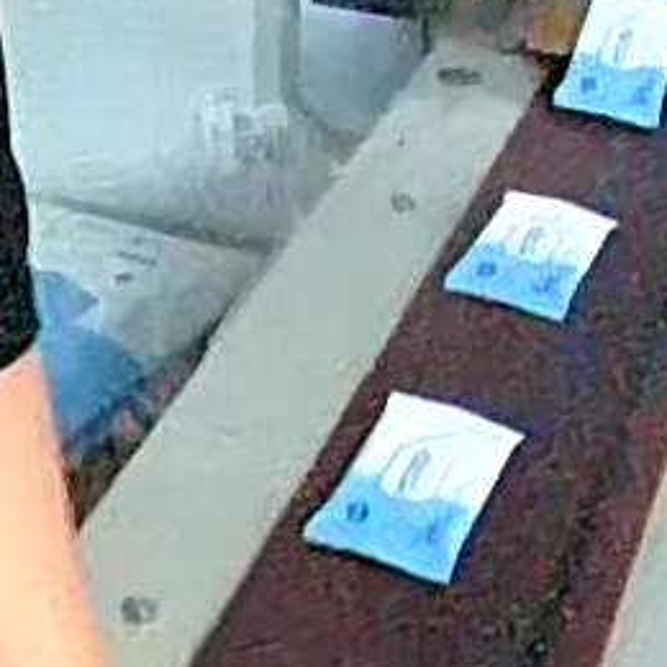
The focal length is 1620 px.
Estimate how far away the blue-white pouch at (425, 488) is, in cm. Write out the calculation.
Edge pixels: (452, 404), (372, 561)
Actual size: about 11.1 cm
Size in pixels = sqrt((452 - 372)^2 + (561 - 404)^2) = 176 px
Distance from the camera = focal length * actual size / size in pixels = 1620 * 11.1 / 176 = 102.2 cm
